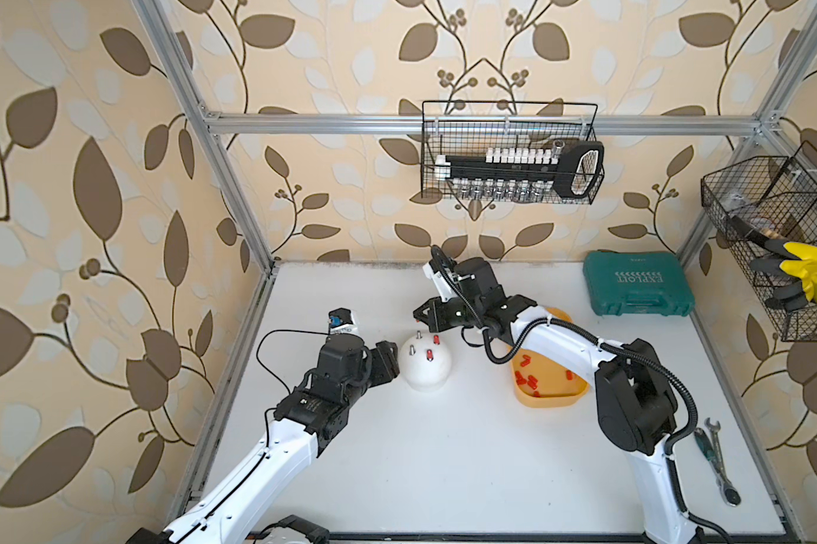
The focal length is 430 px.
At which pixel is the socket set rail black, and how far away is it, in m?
(574, 170), 0.856 m
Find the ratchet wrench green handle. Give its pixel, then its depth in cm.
(708, 441), 89.3 cm
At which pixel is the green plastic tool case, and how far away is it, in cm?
(620, 283), 112.5 cm
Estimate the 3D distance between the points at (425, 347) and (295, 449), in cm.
41.1
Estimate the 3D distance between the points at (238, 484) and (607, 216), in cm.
102.6
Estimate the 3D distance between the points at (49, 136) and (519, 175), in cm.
74.5
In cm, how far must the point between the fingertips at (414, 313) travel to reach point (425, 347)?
7.9
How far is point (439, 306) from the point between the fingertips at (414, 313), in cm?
10.7
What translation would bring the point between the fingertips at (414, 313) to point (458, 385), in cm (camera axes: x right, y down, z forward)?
9.6, 16.5, 6.2
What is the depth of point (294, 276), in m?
1.218
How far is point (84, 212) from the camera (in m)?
0.658
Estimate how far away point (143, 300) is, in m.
0.784
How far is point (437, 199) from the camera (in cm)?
111.0
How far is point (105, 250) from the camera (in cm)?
69.8
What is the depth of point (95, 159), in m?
0.687
